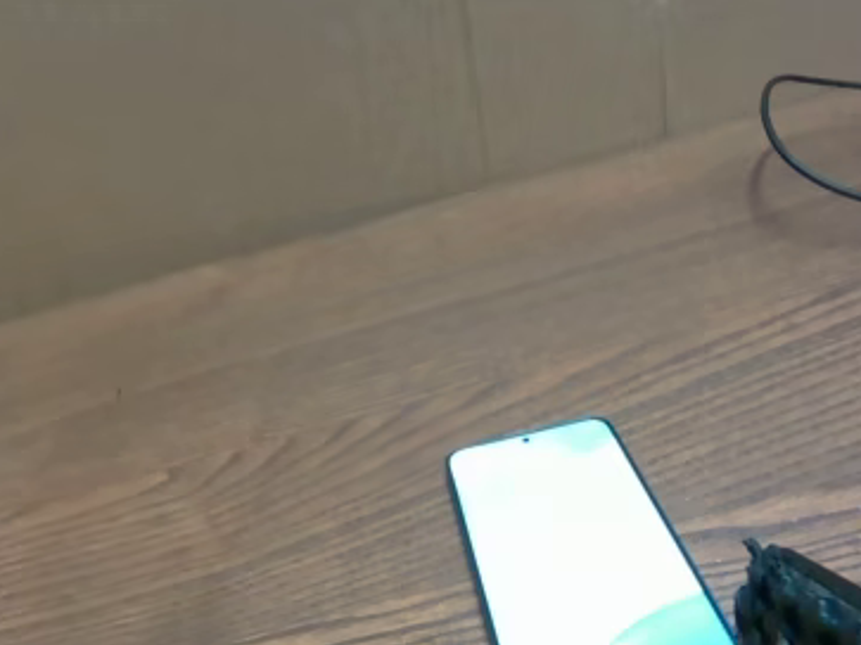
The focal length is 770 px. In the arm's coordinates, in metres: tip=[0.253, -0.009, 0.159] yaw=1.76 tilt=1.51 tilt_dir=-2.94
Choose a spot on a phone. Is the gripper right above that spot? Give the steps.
Phone: pixel (613, 636)
Spot straight below the gripper: below the picture
Gap right in the picture ≈ 0.061 m
Gap up in the picture ≈ 0.103 m
Picture right, in the arm's axes = (cos(yaw), sin(yaw)) = (cos(1.76), sin(1.76)) = (-0.188, 0.982)
Picture up, in the arm's axes = (-sin(yaw), cos(yaw)) = (-0.982, -0.188)
Move = gap right * picture right + gap up * picture up = 0.061 * (-0.188, 0.982) + 0.103 * (-0.982, -0.188) = (-0.113, 0.041) m
New position = tip + move = (0.253, -0.009) + (-0.113, 0.041) = (0.140, 0.032) m
Distance to move = sqrt((-0.113)^2 + 0.041^2) = 0.120 m
Lined up (within 0.02 m)? 0.120 >= 0.02, so no
